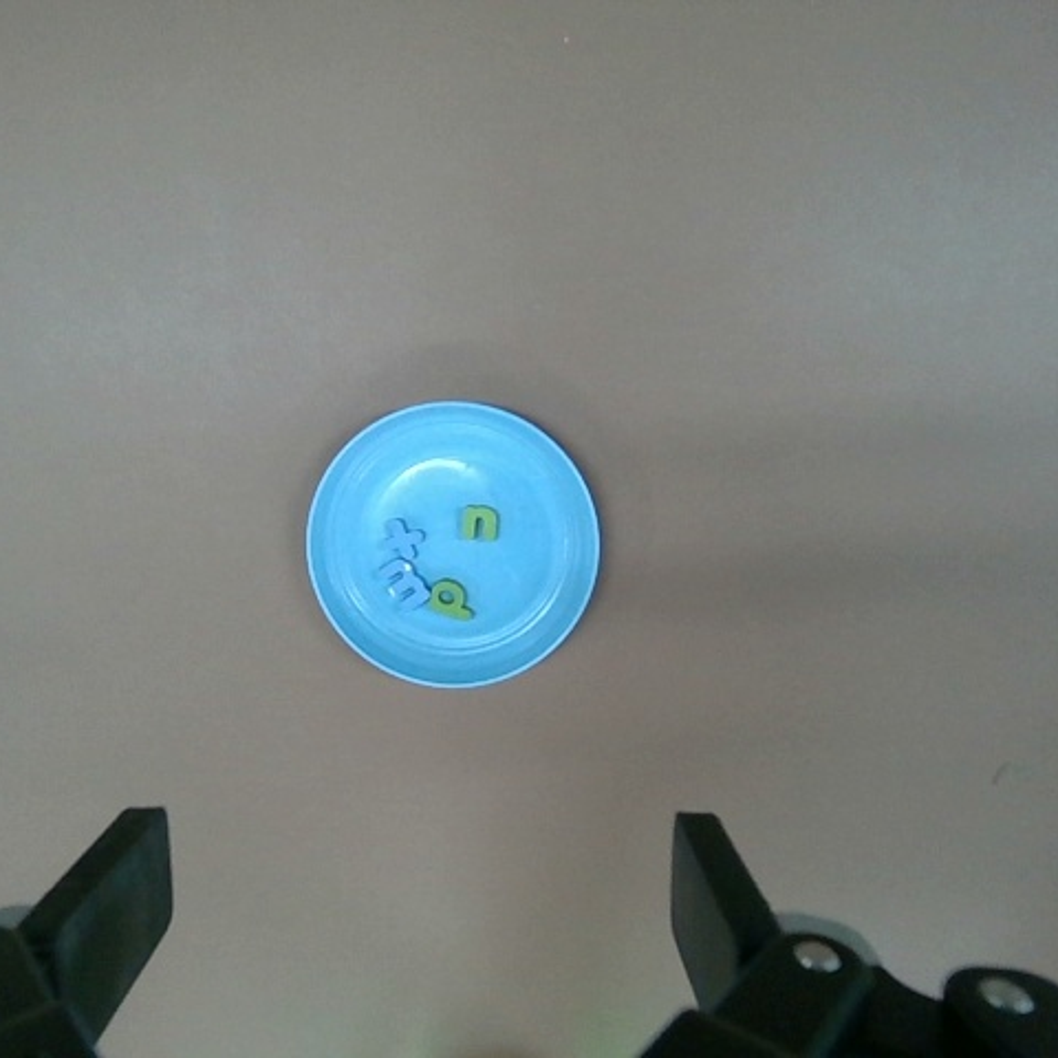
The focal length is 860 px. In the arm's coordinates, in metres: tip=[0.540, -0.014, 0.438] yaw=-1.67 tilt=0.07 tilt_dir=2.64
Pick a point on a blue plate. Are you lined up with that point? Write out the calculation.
Blue plate: at (455, 527)
Where the gripper would land: (477, 530)
Error right in the image ≈ -0.015 m
Error up in the image ≈ 0.001 m
Image right, in the arm's axes = (cos(yaw), sin(yaw)) = (cos(-1.67), sin(-1.67)) = (-0.099, -0.995)
Image up, in the arm's axes = (-sin(yaw), cos(yaw)) = (0.995, -0.099)
Move = error right × image right + error up × image up = -0.015 × (-0.099, -0.995) + 0.001 × (0.995, -0.099) = (0.002, 0.015) m
Goal = tip + move = (0.540, -0.014) + (0.002, 0.015) = (0.542, 0.001) m
Distance to move = √(0.002² + 0.015²) = 0.015 m
Lined up (within 0.02 m)? 0.015 < 0.02, so yes
